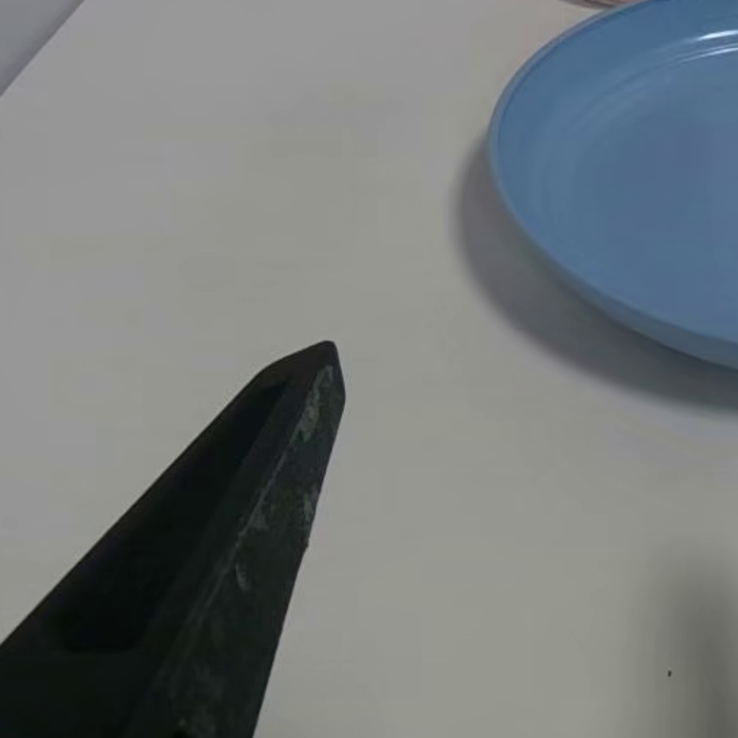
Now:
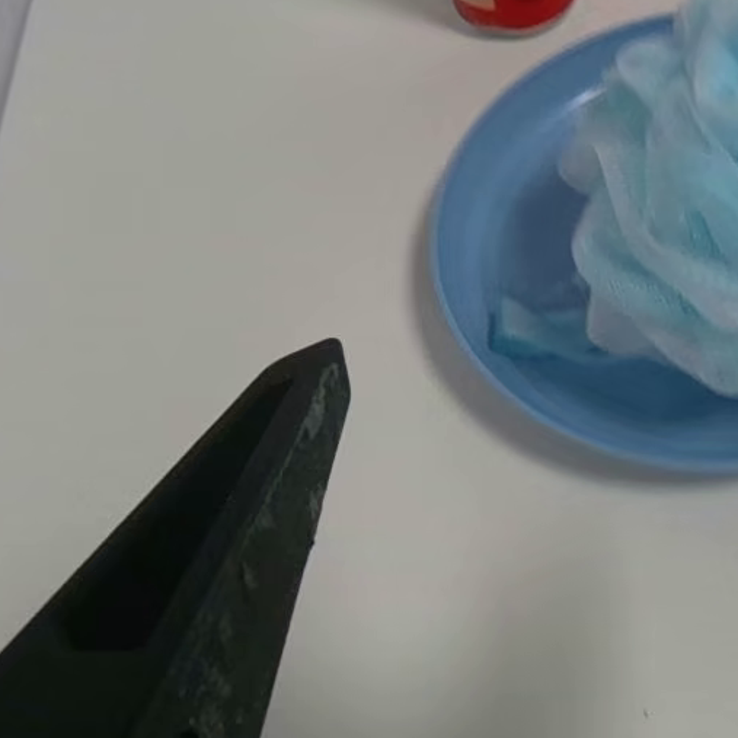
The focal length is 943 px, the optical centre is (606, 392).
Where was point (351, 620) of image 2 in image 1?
hidden
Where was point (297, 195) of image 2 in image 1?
[355, 104]
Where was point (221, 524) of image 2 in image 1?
on the gripper
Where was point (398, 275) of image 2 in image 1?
[447, 179]
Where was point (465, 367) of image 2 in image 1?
[504, 267]
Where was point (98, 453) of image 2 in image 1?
[48, 297]
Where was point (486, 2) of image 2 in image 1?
out of view
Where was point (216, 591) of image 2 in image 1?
on the gripper
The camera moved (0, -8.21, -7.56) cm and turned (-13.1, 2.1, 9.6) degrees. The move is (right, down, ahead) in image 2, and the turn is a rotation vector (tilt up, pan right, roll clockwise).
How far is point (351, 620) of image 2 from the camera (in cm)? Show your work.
Match in image 1: hidden, so can't triangulate
Depth by eye ≈ 29.3 cm
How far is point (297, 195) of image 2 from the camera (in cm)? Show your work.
Match in image 1: (355, 104)
Lens distortion: small
With the camera's turn undone = (355, 104) rotated by (13.1, -2.1, -9.6) degrees = (221, -102)
Disparity in y = -102 - 195 = -297 px
Pixels from centre = -102 - 392 = -494 px
Depth = (focal length · move down - pixels from centre · move ahead) / disparity = (943 · (-8.21) - (-494) · (-7.56)) / (-297) = (-7742.03 - 3734.64) / (-297) = -11476.67 / (-297) = 38.6 cm
